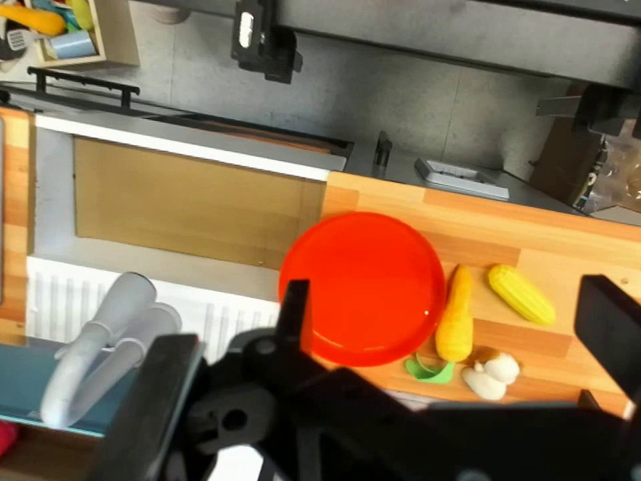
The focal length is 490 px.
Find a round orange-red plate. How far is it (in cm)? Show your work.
Pixel: (364, 287)
Endpoints: (329, 217), (397, 360)
Apparent size = sqrt((397 - 329)**2 + (360 - 217)**2) = 158 px
Real size ~ 18.4 cm
Depth = focal length * real size / apparent size = 490 * 18.4 / 158 = 57.1 cm
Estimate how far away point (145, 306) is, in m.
0.575
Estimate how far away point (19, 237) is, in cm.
56.8
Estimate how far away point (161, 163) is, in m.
0.635
